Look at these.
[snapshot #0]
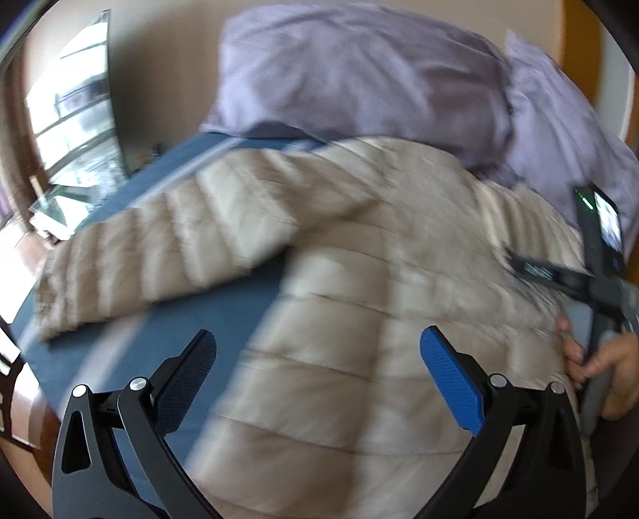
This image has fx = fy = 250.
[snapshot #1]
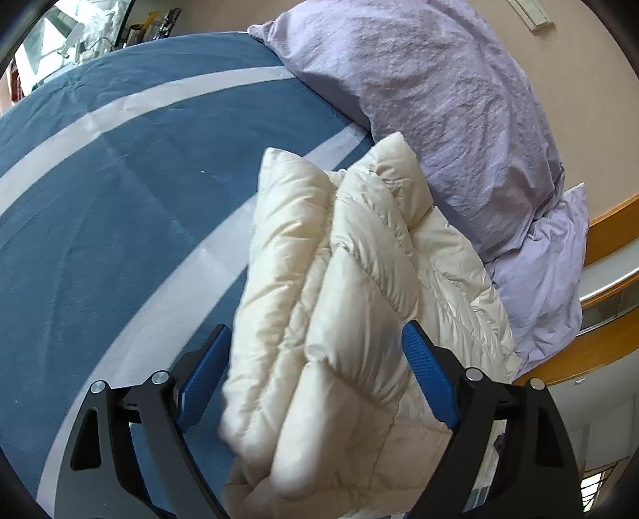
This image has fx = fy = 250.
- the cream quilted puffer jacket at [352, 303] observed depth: 9cm
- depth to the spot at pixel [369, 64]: 23cm
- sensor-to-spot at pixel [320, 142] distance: 24cm
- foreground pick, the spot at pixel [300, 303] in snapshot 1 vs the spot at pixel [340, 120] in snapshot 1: the spot at pixel [300, 303] in snapshot 1
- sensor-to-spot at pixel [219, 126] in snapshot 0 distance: 41cm
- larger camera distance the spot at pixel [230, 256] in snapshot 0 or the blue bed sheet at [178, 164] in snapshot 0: the blue bed sheet at [178, 164] in snapshot 0
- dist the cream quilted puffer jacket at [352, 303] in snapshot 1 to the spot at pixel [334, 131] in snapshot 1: 24cm
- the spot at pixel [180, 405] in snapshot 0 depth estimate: 7cm
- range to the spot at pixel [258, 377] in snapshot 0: 12cm
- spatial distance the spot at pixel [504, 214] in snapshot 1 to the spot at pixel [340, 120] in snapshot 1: 32cm
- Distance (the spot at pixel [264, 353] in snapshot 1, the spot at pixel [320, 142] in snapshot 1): 22cm
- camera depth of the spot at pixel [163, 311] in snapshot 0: 16cm
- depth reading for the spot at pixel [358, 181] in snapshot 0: 27cm
